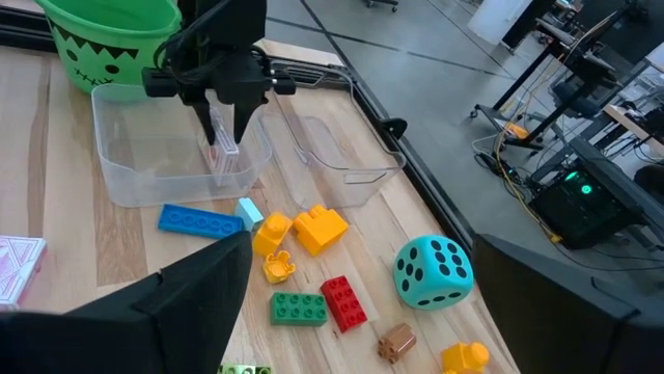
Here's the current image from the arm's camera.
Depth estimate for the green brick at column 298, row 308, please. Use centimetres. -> roughly 39.5 cm
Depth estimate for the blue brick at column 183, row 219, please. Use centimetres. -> roughly 41.4 cm
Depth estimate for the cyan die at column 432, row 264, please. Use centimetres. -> roughly 44.9 cm
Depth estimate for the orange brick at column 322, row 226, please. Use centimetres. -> roughly 47.7 cm
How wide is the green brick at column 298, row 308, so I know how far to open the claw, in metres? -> roughly 0.035 m
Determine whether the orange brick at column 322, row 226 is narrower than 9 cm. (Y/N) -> Y
